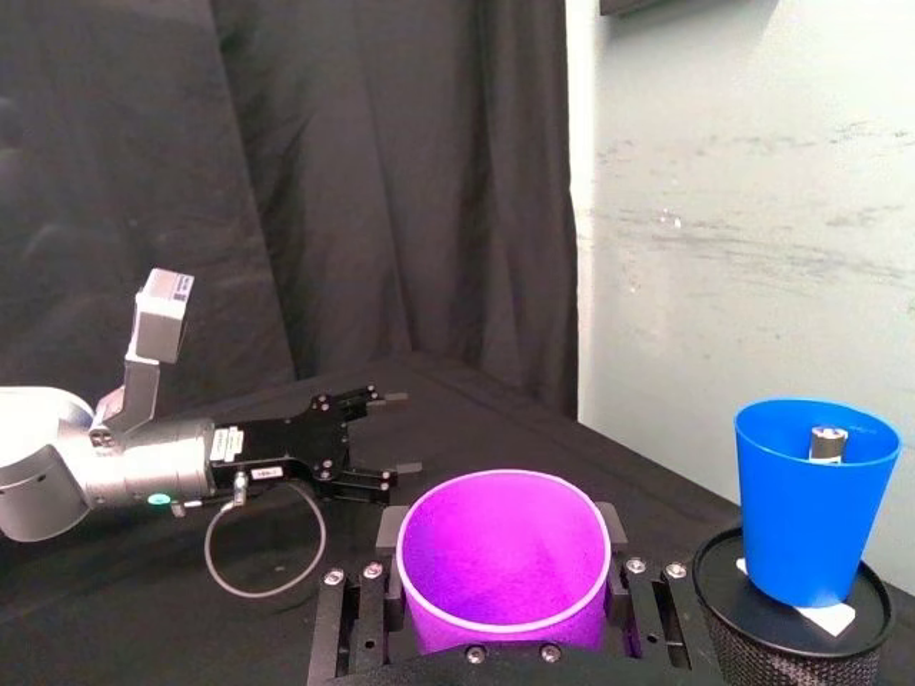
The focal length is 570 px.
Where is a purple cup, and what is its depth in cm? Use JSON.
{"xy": [503, 549], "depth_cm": 16.6}
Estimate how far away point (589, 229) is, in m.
0.97
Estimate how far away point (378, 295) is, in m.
0.90
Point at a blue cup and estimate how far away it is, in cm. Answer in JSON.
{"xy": [808, 510], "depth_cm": 23.3}
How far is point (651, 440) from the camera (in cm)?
97.1
